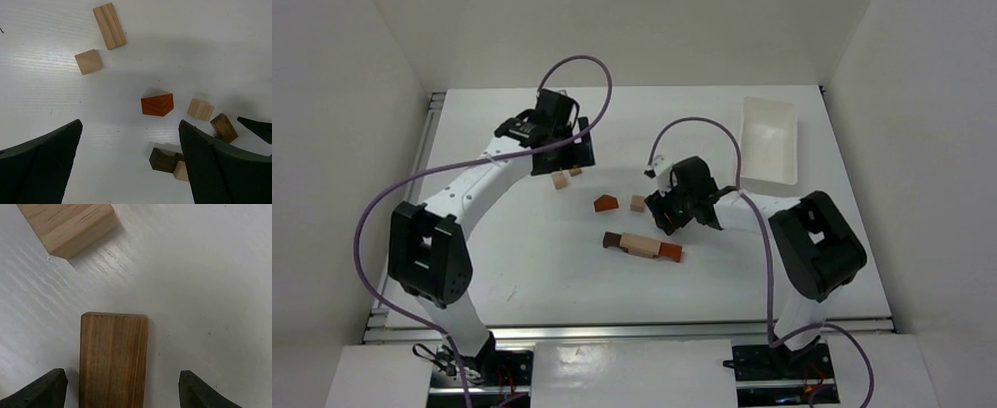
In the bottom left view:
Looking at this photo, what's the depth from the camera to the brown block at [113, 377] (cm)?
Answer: 14cm
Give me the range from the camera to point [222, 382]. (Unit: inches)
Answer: 6in
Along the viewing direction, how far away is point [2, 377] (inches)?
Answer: 6in
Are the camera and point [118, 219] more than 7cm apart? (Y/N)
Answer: Y
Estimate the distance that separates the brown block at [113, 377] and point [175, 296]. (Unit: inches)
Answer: 2in
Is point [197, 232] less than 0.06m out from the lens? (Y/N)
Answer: N
